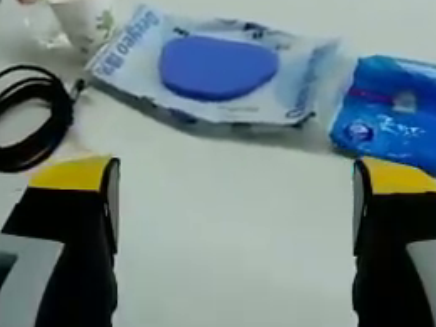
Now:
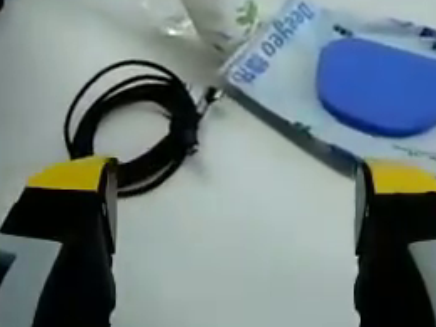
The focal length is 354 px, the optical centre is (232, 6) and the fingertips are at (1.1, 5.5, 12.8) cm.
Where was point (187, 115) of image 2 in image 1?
[63, 103]
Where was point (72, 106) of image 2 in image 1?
out of view
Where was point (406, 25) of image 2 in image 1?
[232, 23]
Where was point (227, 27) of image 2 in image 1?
[89, 32]
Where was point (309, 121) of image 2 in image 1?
[153, 95]
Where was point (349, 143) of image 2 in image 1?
[184, 107]
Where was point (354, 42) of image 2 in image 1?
[190, 39]
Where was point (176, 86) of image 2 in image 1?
[55, 83]
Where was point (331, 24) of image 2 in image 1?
[172, 27]
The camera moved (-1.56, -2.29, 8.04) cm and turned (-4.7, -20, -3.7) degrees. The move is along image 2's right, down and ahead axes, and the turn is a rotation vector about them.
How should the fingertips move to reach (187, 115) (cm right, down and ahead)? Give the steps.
Match in image 1: (63, 103)
Lens distortion: too large to triangulate
Depth by eye ≈ 23.3 cm
Right of the camera ≈ -3.1 cm
Down from the camera ≈ 7.4 cm
Offset = (right, down, depth) - fingertips = (-3.1, 7.4, 23.3) - (1.1, 5.5, 12.8) = (-4.2, 1.9, 10.5) cm
Between the fingers? no
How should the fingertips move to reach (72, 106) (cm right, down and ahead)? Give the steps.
Match in image 1: out of view, so can't triangulate
Depth by eye ≈ 25.9 cm
Right of the camera ≈ -12.9 cm
Down from the camera ≈ 8.1 cm
Offset = (right, down, depth) - fingertips = (-12.9, 8.1, 25.9) - (1.1, 5.5, 12.8) = (-14.0, 2.6, 13.1) cm
Between the fingers? no
